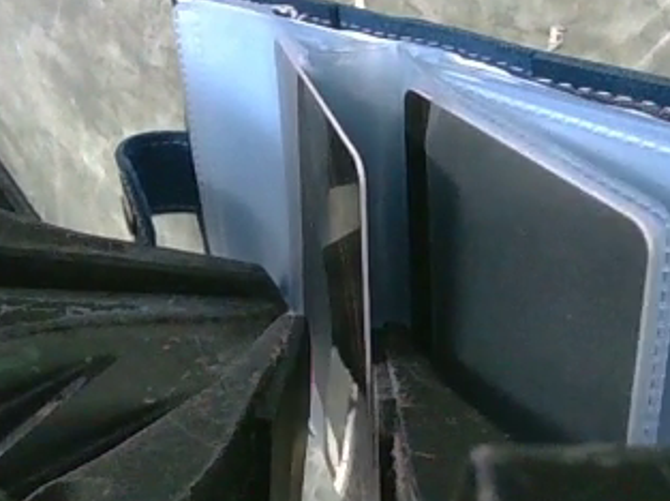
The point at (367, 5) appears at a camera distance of fourteen centimetres.
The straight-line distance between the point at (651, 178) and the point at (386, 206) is five centimetres.
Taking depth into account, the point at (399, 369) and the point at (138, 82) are fourteen centimetres apart.
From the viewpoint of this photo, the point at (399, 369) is eleven centimetres away.
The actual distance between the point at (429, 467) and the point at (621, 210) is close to three centimetres.
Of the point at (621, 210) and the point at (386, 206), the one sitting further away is the point at (386, 206).
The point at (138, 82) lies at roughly twenty-two centimetres from the camera.
